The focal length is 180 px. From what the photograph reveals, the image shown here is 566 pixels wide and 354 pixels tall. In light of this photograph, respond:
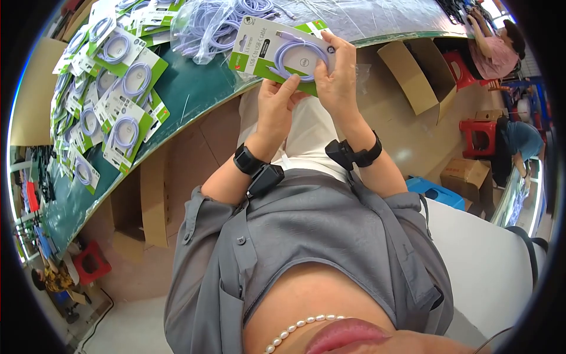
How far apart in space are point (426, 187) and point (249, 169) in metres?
1.16

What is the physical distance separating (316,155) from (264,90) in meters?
0.29

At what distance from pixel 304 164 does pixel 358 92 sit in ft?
2.79

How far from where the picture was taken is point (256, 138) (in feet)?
0.95

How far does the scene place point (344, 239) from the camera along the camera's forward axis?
0.19 m

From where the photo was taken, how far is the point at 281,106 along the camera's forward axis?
0.869ft

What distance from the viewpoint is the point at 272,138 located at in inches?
11.57

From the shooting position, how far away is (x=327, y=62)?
24.3cm

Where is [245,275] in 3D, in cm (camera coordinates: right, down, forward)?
(-3.8, 10.8, 16.5)

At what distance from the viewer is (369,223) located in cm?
20.4

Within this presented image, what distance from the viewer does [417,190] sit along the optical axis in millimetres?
883

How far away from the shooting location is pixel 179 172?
3.299ft

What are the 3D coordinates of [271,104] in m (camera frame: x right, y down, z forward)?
(-0.016, -0.104, 0.263)

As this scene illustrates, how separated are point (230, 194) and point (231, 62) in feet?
0.78

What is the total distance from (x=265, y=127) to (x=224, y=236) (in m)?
0.17

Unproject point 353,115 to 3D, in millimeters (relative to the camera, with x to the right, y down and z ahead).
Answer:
(106, -86, 245)

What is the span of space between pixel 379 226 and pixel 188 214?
29.0cm

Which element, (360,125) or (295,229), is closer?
(295,229)

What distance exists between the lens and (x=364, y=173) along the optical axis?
0.32 meters
